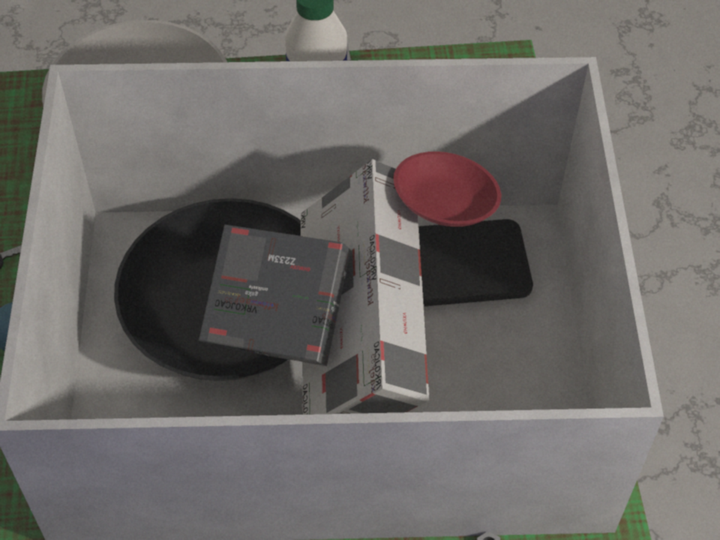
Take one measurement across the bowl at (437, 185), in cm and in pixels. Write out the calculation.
Real size ≈ 7.8 cm
Endpoints: (394, 171), (498, 206)
Apparent size = sqrt((498 - 394)^2 + (206 - 171)^2) = 110 px
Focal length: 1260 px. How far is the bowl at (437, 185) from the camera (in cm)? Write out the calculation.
Depth = focal length * real size / apparent size = 1260 * 7.8 / 110 = 89.3 cm
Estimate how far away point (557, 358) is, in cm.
97.6
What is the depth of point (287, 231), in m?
1.004
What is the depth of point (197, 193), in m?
1.039
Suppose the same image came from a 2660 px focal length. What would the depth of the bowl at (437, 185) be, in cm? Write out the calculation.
Depth = focal length * real size / apparent size = 2660 * 7.8 / 110 = 188.6 cm
